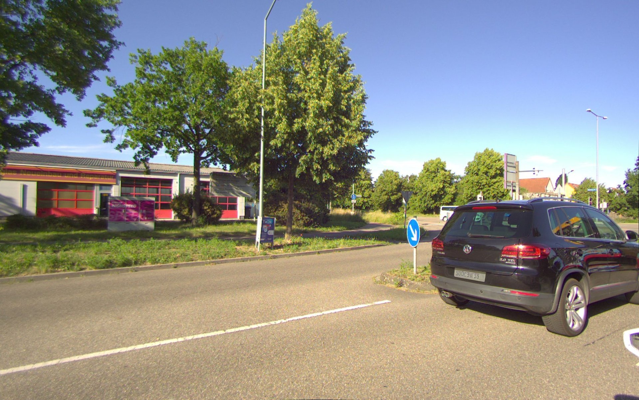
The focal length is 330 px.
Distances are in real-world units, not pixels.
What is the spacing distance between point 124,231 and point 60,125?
21.0 ft

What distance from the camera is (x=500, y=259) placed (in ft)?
13.3

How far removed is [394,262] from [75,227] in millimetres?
15989

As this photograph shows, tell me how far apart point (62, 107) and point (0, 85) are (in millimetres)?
1577

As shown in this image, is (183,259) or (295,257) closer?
(183,259)

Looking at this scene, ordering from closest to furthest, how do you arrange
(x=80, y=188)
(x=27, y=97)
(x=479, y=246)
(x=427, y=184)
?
1. (x=479, y=246)
2. (x=27, y=97)
3. (x=80, y=188)
4. (x=427, y=184)

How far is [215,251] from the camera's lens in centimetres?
1038

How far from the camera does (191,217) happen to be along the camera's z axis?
19249mm

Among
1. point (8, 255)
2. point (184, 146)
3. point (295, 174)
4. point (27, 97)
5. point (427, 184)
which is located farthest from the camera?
point (427, 184)

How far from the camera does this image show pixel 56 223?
53.3 ft

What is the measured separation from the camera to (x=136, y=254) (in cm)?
923

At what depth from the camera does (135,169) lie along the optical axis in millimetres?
27591

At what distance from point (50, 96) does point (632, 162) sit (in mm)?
90132

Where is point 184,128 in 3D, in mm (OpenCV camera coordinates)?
(-8514, -4379, 20362)

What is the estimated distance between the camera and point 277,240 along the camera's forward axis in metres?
13.2

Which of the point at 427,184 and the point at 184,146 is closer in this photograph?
the point at 184,146

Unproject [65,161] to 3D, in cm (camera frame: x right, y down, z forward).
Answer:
(-1948, -302, 2491)

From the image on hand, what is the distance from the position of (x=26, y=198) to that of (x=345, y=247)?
81.5ft

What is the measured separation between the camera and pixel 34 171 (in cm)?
2402

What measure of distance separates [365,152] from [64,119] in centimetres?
1081

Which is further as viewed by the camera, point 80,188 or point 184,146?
point 80,188

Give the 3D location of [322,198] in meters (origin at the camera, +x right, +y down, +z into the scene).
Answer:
(0.04, -0.31, 28.65)

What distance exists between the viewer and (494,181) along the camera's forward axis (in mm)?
59212
